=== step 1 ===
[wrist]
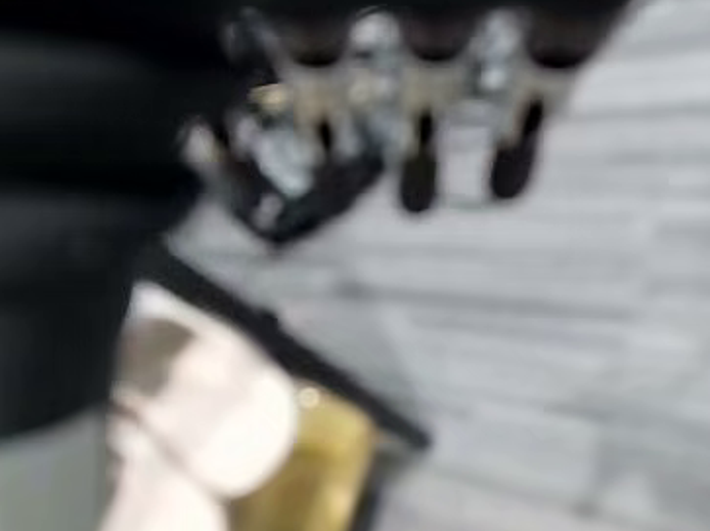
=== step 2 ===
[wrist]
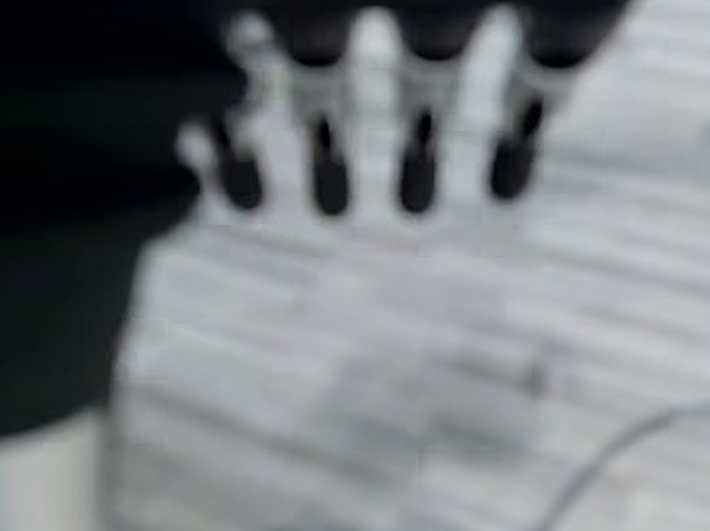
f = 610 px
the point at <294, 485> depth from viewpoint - 63.1 cm
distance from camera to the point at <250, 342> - 71.9 cm
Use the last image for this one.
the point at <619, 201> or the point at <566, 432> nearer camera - the point at <566, 432>
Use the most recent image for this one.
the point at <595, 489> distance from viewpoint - 57.5 cm
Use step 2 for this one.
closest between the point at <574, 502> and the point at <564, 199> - the point at <574, 502>
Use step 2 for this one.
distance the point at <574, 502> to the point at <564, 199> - 34.9 cm
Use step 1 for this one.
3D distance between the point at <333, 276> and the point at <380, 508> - 37.8 cm
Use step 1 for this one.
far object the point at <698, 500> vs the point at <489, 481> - the point at <489, 481>
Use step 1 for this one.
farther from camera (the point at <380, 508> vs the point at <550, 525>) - the point at <380, 508>
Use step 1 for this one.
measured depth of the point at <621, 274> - 71.7 cm
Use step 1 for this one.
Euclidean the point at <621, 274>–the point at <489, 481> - 28.8 cm
